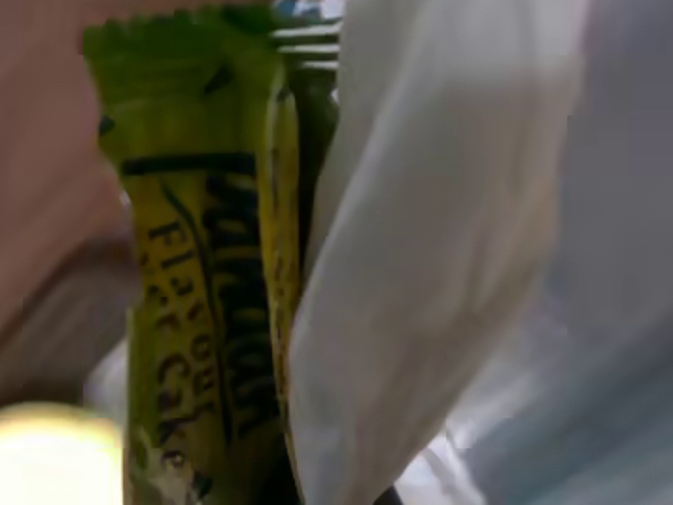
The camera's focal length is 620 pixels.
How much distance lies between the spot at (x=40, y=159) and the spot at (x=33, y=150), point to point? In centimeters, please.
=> 0.6 cm
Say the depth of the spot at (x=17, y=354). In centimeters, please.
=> 33.5 cm
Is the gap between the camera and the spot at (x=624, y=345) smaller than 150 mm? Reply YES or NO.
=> NO
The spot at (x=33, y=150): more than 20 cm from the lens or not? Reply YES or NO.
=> YES
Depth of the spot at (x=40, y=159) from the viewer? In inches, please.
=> 12.3 in
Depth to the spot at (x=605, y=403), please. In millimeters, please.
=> 263 mm
